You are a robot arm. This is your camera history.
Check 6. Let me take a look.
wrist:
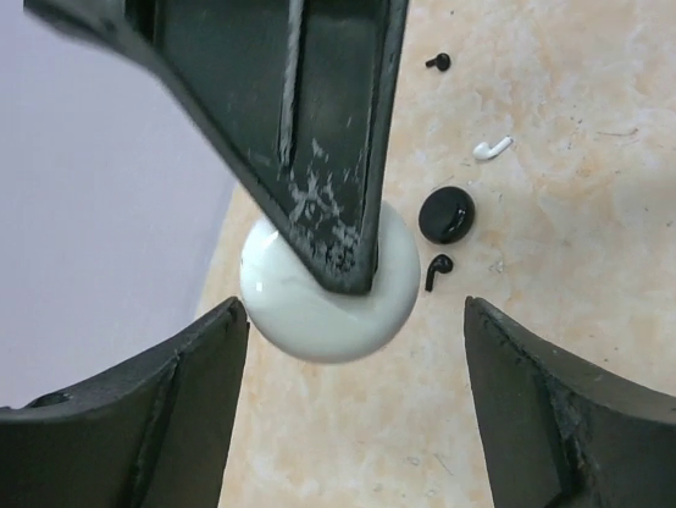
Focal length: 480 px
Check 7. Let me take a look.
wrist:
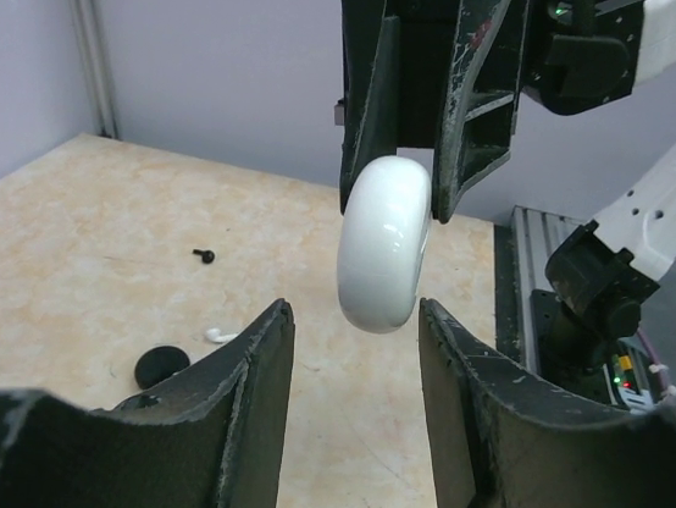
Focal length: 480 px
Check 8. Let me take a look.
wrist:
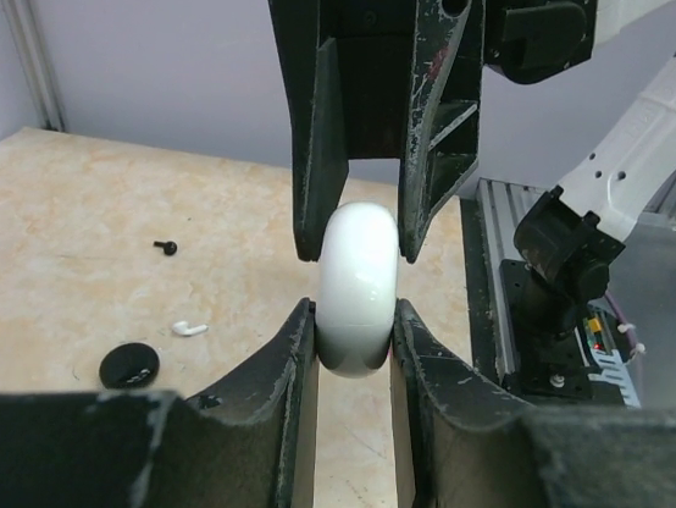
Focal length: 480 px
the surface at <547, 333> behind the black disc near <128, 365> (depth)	74 mm.
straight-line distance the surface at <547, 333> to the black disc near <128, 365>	409 mm.
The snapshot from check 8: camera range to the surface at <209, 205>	648 mm.
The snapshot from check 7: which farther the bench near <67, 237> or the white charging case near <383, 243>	The bench.
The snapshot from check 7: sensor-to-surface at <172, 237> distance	620 mm.
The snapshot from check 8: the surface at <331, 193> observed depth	160 mm.
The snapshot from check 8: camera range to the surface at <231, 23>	684 mm.
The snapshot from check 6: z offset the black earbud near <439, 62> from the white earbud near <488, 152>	76 mm.
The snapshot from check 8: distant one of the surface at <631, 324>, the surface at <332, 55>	The surface at <631, 324>.
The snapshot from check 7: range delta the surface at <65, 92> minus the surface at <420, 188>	658 mm.
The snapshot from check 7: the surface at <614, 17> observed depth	251 mm.
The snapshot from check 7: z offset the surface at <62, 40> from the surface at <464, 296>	161 mm.
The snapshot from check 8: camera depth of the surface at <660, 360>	496 mm.
